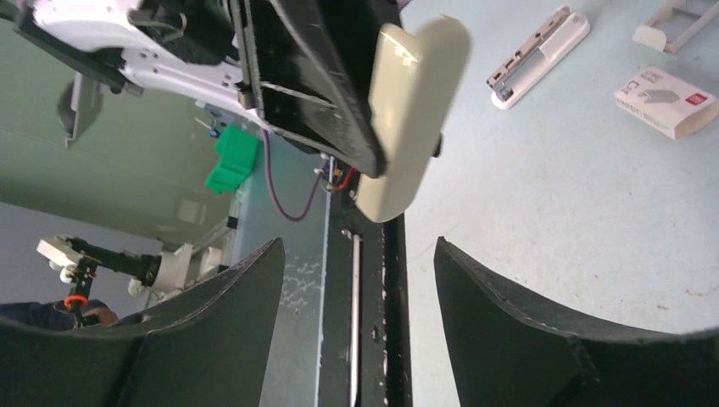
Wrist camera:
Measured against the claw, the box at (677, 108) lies right.
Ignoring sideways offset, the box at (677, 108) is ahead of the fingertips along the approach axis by 12.0 centimeters.
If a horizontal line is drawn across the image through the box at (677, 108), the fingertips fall below it.
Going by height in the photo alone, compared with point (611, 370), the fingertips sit higher.
